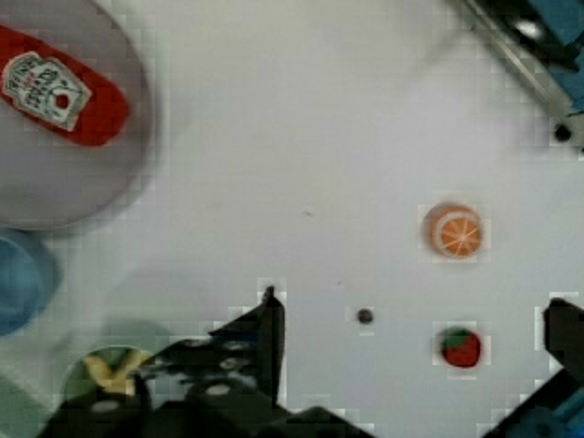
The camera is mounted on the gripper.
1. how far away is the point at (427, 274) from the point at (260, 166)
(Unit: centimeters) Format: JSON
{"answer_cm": 20.7}
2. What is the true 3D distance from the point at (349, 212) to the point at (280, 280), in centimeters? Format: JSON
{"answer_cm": 10.0}
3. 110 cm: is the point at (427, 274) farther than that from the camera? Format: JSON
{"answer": false}
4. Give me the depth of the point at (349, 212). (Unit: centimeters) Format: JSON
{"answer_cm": 58.2}
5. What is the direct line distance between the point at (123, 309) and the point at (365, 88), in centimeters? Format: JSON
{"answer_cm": 33.9}
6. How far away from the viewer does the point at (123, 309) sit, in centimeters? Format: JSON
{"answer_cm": 58.2}
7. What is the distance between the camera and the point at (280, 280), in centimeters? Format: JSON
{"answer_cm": 58.0}
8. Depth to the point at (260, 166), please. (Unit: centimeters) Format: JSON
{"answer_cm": 58.4}
